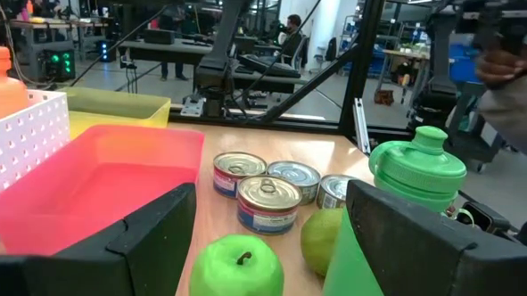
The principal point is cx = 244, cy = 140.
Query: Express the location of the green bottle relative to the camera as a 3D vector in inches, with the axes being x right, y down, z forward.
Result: (4.1, 0.7, 6.7)
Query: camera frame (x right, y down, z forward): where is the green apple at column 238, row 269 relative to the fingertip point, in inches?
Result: (-0.6, 3.1, 4.3)
